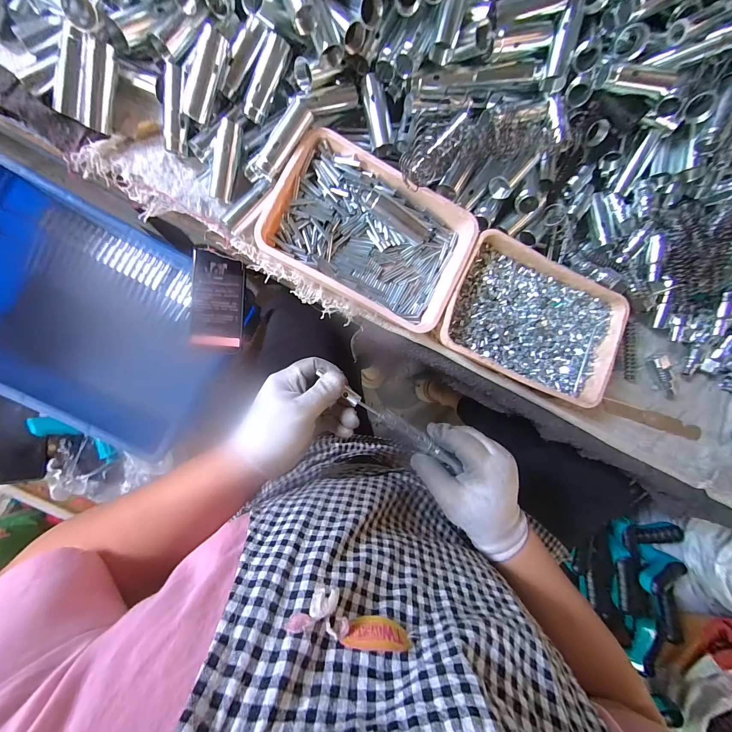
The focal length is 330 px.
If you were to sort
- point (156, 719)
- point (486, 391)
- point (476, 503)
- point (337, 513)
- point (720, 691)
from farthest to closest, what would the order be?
point (720, 691) > point (486, 391) > point (476, 503) > point (337, 513) > point (156, 719)

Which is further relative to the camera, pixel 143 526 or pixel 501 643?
pixel 143 526

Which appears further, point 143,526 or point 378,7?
point 378,7

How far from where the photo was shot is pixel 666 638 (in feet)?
2.049

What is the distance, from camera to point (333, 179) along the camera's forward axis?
33.4 cm

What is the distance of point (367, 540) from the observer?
0.249 meters

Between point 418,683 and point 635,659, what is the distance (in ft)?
2.605

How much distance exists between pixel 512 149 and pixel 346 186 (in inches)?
6.88

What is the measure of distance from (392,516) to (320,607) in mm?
134

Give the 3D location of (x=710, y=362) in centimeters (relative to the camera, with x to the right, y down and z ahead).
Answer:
(44.6, -0.5, 42.2)

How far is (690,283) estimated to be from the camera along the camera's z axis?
36.6 cm

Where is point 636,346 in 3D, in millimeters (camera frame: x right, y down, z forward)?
(349, -26, 421)

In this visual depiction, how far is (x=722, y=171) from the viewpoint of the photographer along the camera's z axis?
0.353 m

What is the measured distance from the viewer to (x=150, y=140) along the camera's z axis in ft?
1.078

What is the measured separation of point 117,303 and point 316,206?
0.463m

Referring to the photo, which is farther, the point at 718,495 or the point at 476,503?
the point at 718,495

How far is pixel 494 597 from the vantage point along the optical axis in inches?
9.46

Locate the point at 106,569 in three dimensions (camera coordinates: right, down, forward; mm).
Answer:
(-197, 155, 248)

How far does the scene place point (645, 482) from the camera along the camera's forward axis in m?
0.441

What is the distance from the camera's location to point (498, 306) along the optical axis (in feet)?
1.231

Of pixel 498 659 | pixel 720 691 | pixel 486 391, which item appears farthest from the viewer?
pixel 720 691

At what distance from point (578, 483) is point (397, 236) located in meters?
0.530

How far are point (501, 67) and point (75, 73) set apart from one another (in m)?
0.405
